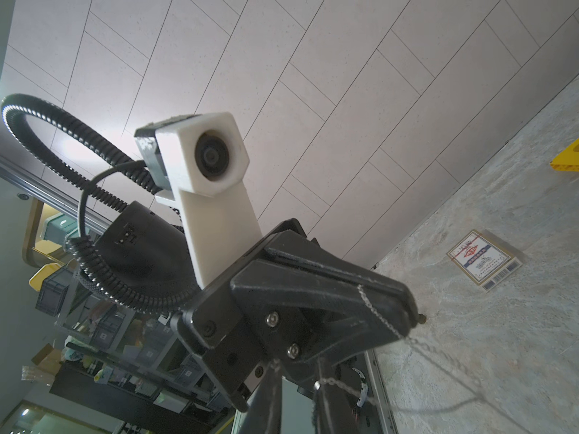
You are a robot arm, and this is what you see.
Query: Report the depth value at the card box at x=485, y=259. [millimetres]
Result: 372 millimetres
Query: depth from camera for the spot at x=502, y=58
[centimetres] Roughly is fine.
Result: 49 centimetres
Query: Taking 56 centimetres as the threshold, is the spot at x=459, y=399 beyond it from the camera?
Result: no
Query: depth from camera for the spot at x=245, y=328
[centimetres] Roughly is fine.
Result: 14 centimetres
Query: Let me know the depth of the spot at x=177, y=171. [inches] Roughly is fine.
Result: 5 inches
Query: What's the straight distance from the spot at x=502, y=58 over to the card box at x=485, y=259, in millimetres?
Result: 399 millimetres
